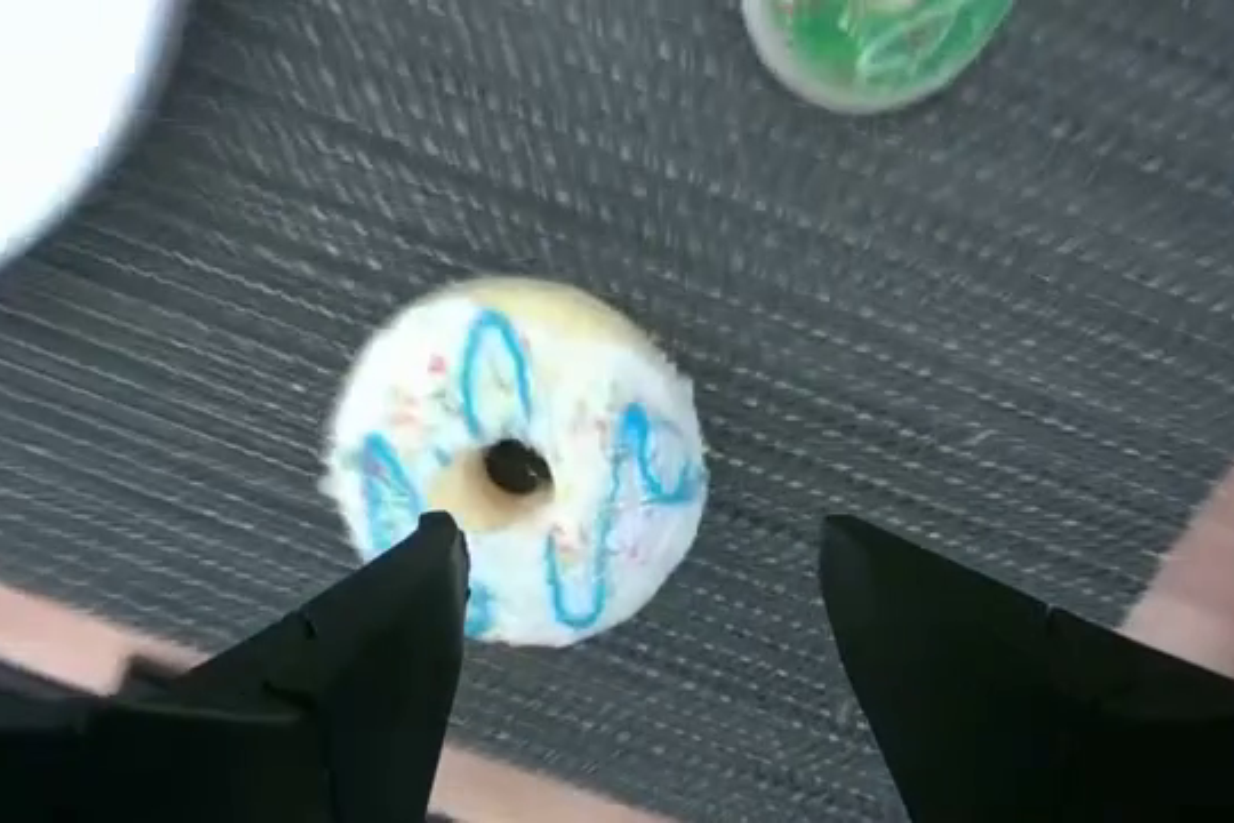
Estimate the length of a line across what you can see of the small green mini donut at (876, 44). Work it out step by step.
Actual span ≈ 3.9 cm
Opposite edges: (759, 57), (976, 57)
Span in pixels = 976 - 759 = 217 px
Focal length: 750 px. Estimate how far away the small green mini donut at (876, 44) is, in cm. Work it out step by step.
Depth = focal length × actual span / span in pixels = 750 × 3.9 / 217 = 13.5 cm
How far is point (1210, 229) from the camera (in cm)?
15.5
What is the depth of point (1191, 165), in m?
0.152
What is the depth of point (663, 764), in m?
0.207
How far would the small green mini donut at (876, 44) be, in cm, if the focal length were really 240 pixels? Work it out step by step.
Depth = focal length × actual span / span in pixels = 240 × 3.9 / 217 = 4.3 cm
